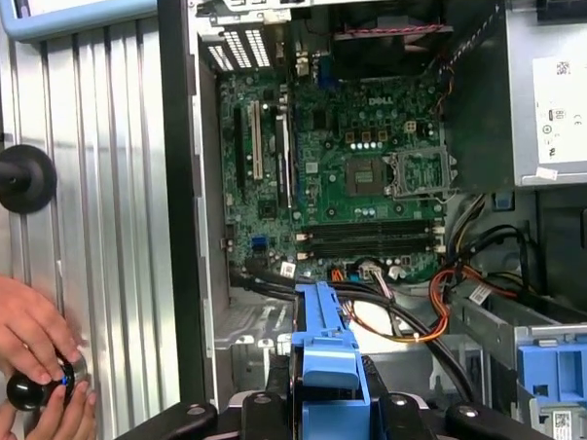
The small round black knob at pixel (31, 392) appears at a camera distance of 42.1 cm.
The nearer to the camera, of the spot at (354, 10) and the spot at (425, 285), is the spot at (354, 10).
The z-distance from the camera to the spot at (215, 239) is 40.6 cm.
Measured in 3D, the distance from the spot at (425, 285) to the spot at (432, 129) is 17.4 cm.
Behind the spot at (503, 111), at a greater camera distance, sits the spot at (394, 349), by 15.4 cm.
